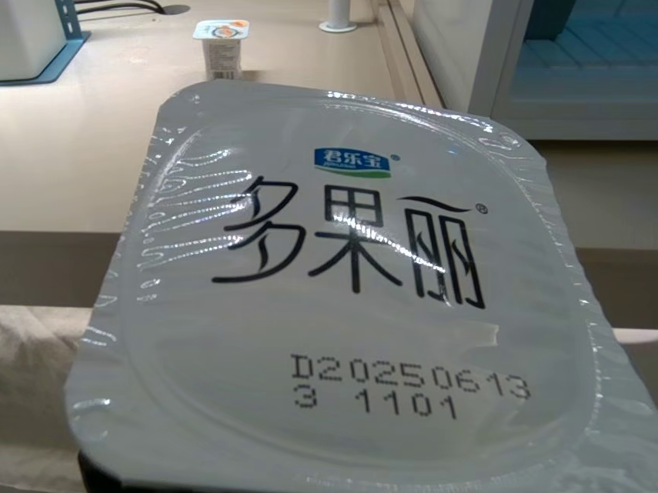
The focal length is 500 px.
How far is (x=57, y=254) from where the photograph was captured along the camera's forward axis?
393 millimetres

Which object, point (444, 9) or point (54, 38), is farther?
point (54, 38)

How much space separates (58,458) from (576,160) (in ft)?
2.582

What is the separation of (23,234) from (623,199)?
0.487 meters

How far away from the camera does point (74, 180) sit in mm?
431

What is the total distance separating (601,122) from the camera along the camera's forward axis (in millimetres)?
467

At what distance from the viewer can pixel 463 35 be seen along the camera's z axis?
0.460m

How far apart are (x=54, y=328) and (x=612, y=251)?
693 mm

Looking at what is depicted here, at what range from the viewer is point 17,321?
27.46 inches

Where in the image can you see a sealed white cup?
[358,274]

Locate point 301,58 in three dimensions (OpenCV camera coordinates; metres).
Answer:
(-0.039, -0.249, 0.660)

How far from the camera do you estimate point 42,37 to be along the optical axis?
2.023 ft

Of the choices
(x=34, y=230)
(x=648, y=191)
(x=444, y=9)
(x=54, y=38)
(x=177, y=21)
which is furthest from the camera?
(x=177, y=21)

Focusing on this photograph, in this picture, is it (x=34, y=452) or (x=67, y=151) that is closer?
(x=67, y=151)

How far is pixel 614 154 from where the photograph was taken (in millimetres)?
481

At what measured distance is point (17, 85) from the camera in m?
0.590

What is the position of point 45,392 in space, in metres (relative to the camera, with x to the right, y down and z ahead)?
(-0.428, 0.221, 0.707)

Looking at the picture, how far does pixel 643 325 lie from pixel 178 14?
2.528 feet
